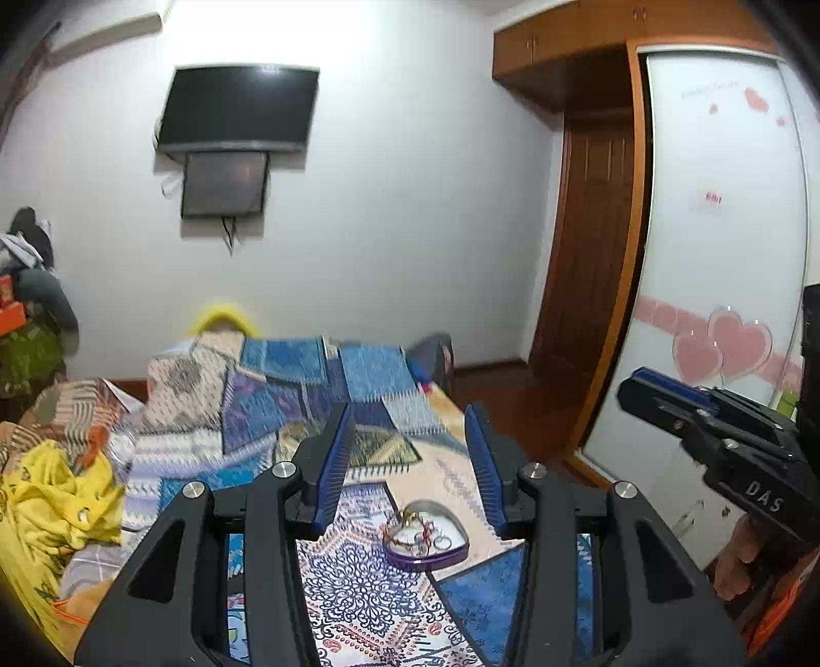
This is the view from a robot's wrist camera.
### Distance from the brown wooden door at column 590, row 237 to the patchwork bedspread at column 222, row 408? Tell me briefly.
Close to 2126 millimeters.

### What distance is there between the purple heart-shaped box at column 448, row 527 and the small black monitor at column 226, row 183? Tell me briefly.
roughly 1430 millimeters

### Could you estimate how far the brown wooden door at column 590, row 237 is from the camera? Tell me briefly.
1766 millimeters or so.

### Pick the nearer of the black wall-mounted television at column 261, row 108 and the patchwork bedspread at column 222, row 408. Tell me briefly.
The patchwork bedspread.

